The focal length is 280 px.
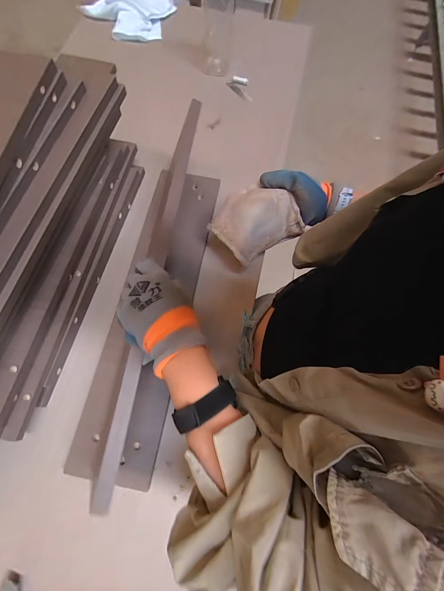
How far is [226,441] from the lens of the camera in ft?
0.791

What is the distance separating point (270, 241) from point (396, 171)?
194.8cm

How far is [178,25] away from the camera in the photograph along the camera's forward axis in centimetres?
84.8

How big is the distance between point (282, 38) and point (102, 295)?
0.890 meters

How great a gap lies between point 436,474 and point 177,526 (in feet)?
0.711

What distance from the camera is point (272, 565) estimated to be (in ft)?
0.590

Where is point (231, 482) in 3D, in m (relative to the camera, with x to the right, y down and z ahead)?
(0.008, 0.149, 0.225)

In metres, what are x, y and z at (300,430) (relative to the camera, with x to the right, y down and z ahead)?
(0.057, 0.098, 0.207)

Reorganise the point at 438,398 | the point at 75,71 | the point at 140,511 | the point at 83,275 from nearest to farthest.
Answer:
the point at 438,398 < the point at 140,511 < the point at 83,275 < the point at 75,71

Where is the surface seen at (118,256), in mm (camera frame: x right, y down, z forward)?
(-274, -102, 736)

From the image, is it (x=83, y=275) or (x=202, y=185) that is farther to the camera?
(x=202, y=185)

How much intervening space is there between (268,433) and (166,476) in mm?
277

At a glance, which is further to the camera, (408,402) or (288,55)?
(288,55)

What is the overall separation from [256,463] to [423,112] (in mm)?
2504

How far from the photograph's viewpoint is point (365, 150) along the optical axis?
1913 mm

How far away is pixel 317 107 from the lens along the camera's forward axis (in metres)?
1.755

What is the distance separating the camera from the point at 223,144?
2.654 ft

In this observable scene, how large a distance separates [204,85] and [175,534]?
93.8 cm

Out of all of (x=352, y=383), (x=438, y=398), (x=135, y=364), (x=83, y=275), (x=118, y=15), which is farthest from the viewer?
(x=118, y=15)

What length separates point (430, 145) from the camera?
185.7 centimetres

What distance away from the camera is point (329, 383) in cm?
19.8

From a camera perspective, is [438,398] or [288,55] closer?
[438,398]

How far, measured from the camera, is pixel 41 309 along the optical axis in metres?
0.421
